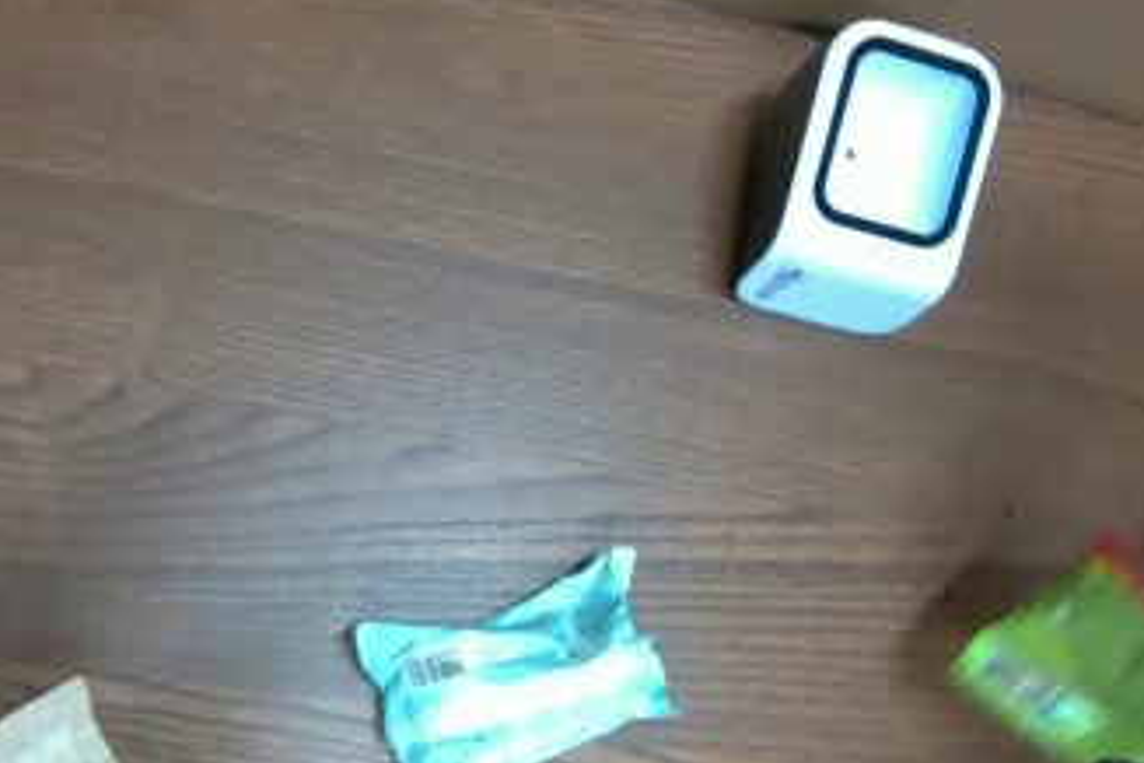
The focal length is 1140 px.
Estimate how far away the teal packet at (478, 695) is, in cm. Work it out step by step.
Physical span ≈ 12.2 cm
Endpoints: (385, 723), (650, 644)
Apparent span = √((650 − 385)² + (723 − 644)²) = 277 px
Depth = focal length × physical span ÷ apparent span = 1140 × 12.2 ÷ 277 = 50.2 cm
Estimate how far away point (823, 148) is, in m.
0.507
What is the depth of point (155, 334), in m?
0.500
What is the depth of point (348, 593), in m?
0.496
